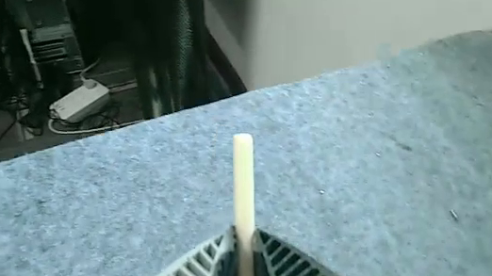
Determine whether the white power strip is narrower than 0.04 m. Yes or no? no
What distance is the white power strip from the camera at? 1.26 m
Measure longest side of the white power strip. 0.16 m
